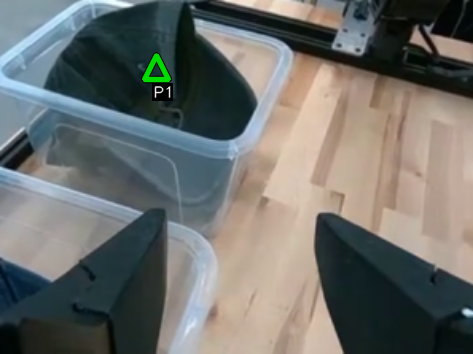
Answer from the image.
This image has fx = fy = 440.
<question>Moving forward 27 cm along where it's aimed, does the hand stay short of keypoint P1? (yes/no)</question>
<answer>yes</answer>
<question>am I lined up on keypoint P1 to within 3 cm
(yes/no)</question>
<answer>no</answer>
